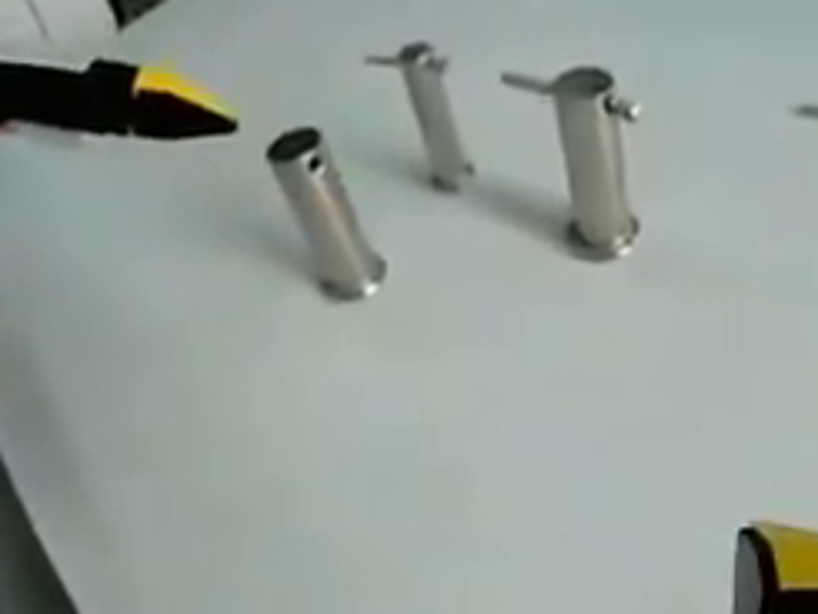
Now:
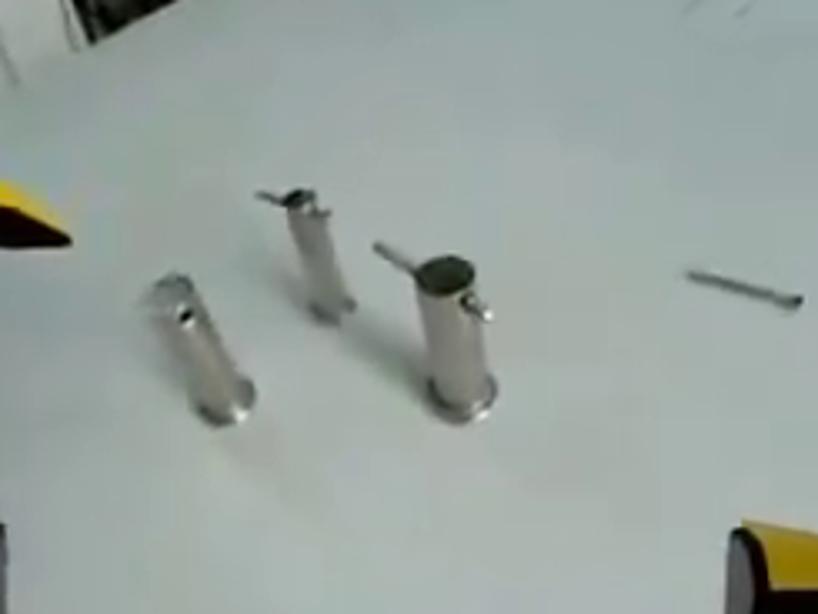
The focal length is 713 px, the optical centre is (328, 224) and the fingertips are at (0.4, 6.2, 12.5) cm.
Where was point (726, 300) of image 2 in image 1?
out of view
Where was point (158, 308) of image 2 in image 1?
[286, 164]
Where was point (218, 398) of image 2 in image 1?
[347, 273]
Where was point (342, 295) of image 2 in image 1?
[460, 161]
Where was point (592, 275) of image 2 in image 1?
[706, 121]
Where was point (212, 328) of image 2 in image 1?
[341, 190]
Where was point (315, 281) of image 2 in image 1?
[433, 151]
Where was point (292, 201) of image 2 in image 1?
[406, 56]
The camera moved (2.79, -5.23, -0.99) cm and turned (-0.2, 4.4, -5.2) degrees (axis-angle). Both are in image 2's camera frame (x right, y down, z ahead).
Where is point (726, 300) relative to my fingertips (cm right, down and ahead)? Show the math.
Match in image 1: out of view, so can't triangulate
Depth by eye ≈ 25.6 cm
Right of the camera ≈ 16.1 cm
Down from the camera ≈ 3.1 cm
From the fingertips = (right, down, depth) − fingertips = (16.1, 3.1, 25.6) − (0.4, 6.2, 12.5) = (15.7, -3.1, 13.1) cm
Between the fingers? no
